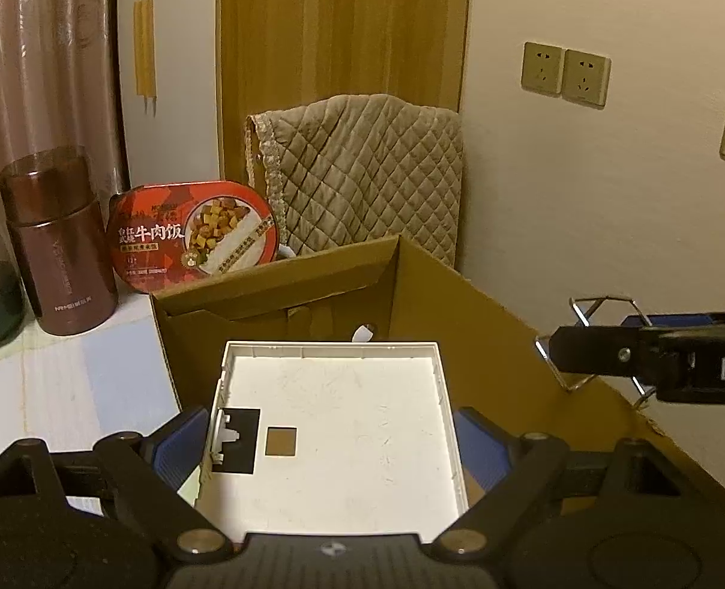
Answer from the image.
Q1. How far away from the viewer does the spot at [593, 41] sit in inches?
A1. 23.1 inches

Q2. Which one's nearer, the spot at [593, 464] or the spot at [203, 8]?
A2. the spot at [593, 464]

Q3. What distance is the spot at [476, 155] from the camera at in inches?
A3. 33.9 inches

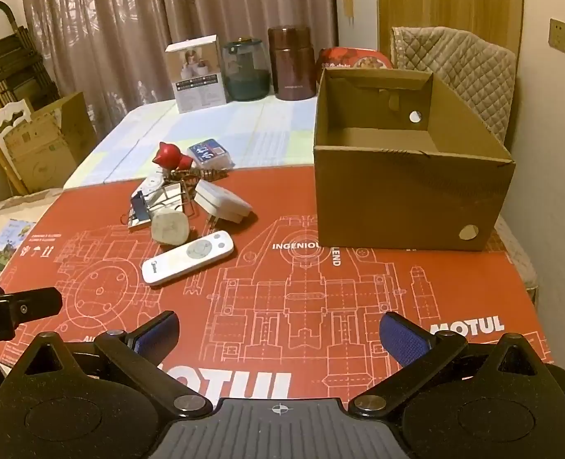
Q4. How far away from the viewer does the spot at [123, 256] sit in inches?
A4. 15.5 inches

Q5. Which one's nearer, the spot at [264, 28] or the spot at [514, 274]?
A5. the spot at [514, 274]

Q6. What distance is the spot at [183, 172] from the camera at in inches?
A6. 19.9 inches

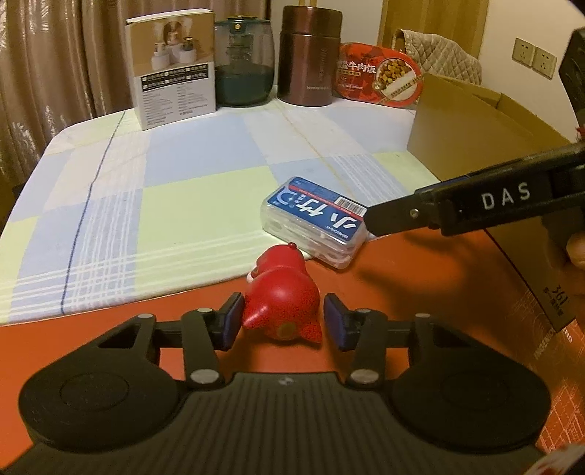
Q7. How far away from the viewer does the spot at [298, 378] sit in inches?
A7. 2.4 inches

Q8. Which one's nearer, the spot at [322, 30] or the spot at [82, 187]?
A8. the spot at [82, 187]

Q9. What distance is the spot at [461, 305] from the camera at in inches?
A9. 7.6 inches

